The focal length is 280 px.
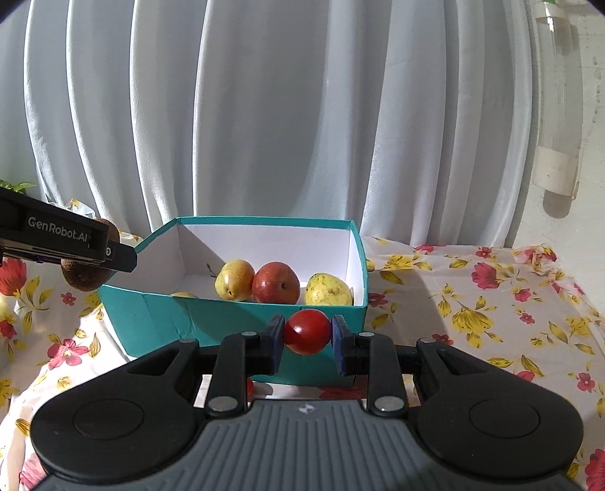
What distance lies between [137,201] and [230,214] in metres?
0.23

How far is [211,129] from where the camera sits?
1.460ft

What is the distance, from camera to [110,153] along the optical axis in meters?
0.47

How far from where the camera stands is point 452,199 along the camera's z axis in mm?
548

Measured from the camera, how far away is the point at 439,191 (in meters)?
0.54

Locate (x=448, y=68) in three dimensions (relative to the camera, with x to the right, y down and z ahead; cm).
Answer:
(27.7, -36.3, 40.9)

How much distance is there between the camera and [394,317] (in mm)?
375

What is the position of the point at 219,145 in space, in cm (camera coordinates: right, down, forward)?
(-15.7, -19.8, 46.9)

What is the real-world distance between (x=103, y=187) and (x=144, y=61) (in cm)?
27.9

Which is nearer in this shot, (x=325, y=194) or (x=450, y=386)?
(x=450, y=386)

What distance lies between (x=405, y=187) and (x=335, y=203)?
14.6 cm

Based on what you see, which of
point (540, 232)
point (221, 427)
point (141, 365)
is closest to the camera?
point (221, 427)

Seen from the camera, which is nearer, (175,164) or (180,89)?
(180,89)

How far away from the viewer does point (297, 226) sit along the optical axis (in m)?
0.41

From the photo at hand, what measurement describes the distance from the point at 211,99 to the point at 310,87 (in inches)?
6.97

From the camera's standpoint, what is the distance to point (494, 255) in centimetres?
52.6

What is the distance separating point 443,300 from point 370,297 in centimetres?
12.0

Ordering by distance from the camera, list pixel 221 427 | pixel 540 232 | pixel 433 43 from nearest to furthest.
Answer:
pixel 221 427
pixel 433 43
pixel 540 232

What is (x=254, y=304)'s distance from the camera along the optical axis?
0.23 meters

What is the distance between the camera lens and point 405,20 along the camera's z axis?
0.37 meters

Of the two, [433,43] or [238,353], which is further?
[433,43]

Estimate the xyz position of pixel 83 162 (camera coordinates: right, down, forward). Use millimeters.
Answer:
(-470, -195, 434)

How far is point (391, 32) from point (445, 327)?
51.9 cm
